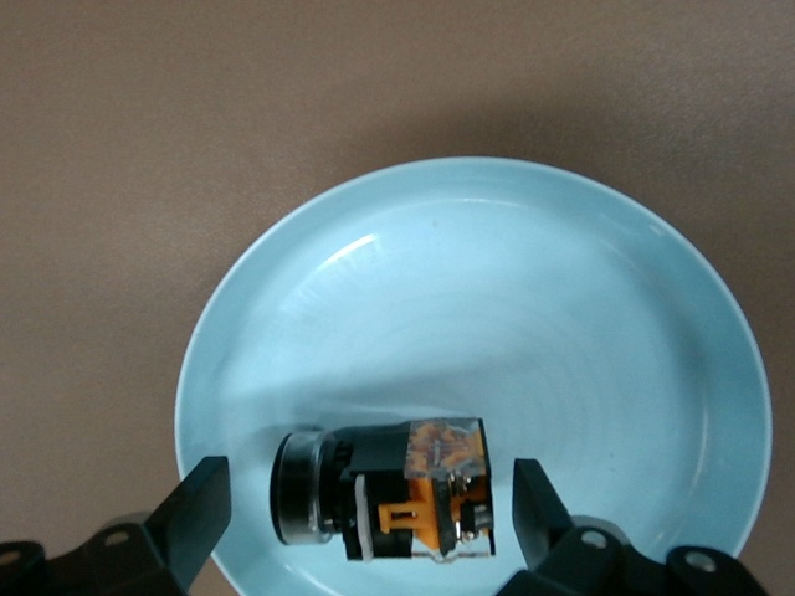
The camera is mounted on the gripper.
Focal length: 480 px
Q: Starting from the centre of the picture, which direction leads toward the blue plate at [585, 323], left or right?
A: right
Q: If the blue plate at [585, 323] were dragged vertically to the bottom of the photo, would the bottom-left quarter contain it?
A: no
